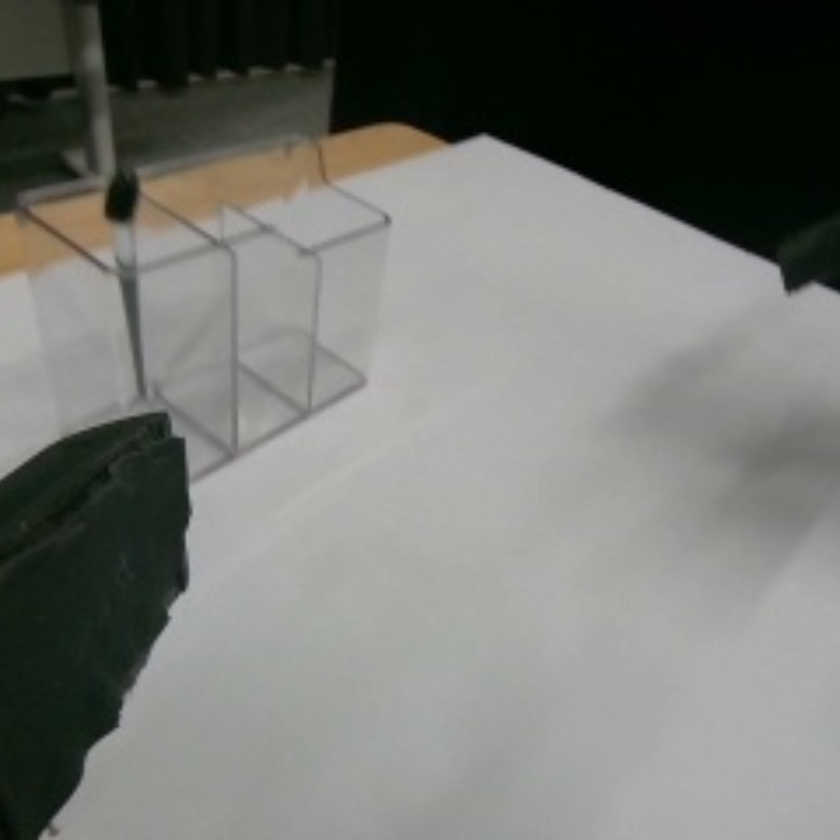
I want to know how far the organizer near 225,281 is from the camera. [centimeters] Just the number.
26.1

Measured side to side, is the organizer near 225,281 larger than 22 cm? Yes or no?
No

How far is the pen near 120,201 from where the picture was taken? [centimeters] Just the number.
27.3

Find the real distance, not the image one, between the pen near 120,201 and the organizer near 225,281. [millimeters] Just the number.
54

